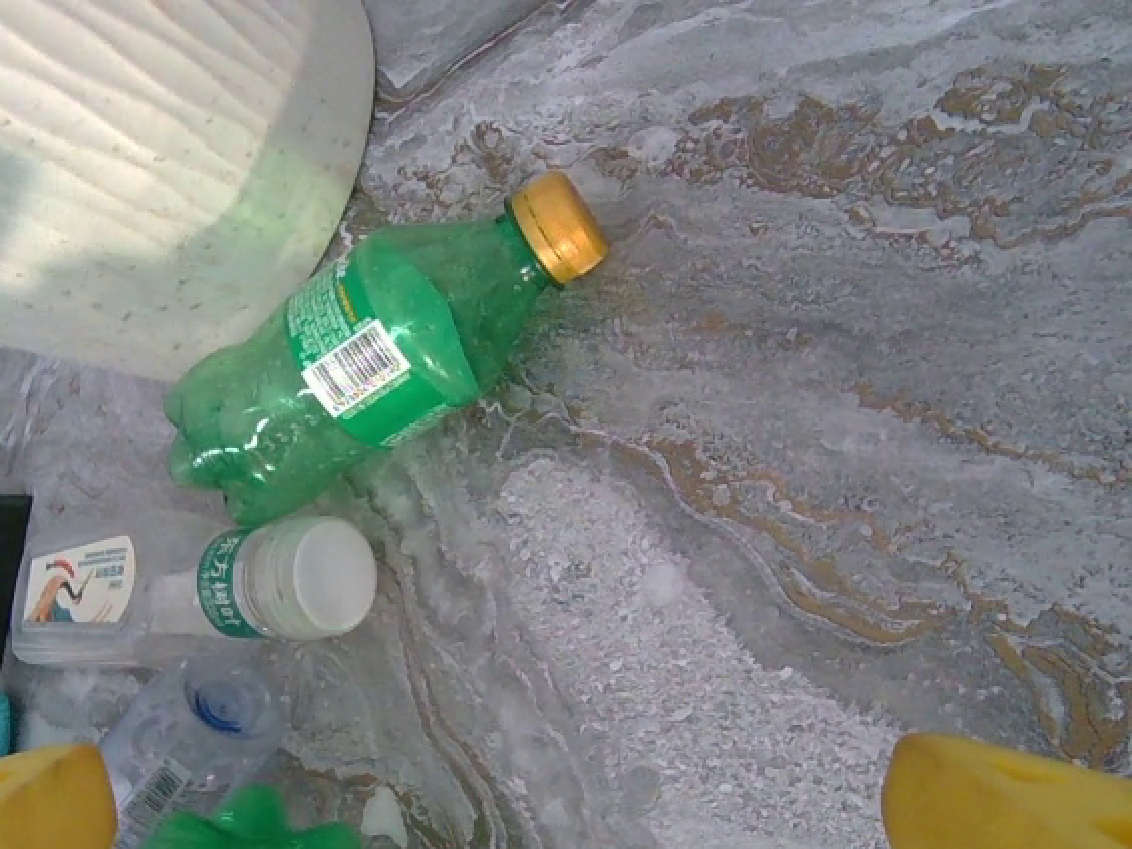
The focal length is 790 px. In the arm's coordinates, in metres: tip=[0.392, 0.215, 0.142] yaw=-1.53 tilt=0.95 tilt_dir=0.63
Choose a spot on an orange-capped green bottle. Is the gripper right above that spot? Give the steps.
Orange-capped green bottle: at (362, 370)
Going straight down, the gripper lands at: (816, 744)
Error right in the picture ≈ -0.098 m
Error up in the picture ≈ 0.107 m
Picture right, in the arm's axes = (cos(yaw), sin(yaw)) = (cos(-1.53), sin(-1.53)) = (0.041, -0.999)
Picture up, in the arm's axes = (-sin(yaw), cos(yaw)) = (0.999, 0.041)
Move = error right * picture right + error up * picture up = -0.098 * (0.041, -0.999) + 0.107 * (0.999, 0.041) = (0.103, 0.102) m
Goal = tip + move = (0.392, 0.215) + (0.103, 0.102) = (0.495, 0.317) m
Distance to move = sqrt(0.103^2 + 0.102^2) = 0.145 m
Lined up (within 0.02 m)? 0.145 >= 0.02, so no
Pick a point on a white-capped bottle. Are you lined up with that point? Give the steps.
White-capped bottle: at (201, 593)
Going straight down, the gripper lands at: (816, 744)
Error right in the picture ≈ -0.180 m
Error up in the picture ≈ 0.051 m
Picture right, in the arm's axes = (cos(yaw), sin(yaw)) = (cos(-1.53), sin(-1.53)) = (0.041, -0.999)
Picture up, in the arm's axes = (-sin(yaw), cos(yaw)) = (0.999, 0.041)
Move = error right * picture right + error up * picture up = -0.180 * (0.041, -0.999) + 0.051 * (0.999, 0.041) = (0.044, 0.182) m
Goal = tip + move = (0.392, 0.215) + (0.044, 0.182) = (0.436, 0.397) m
Distance to move = sqrt(0.044^2 + 0.182^2) = 0.187 m
Lined up (within 0.02 m)? 0.187 >= 0.02, so no
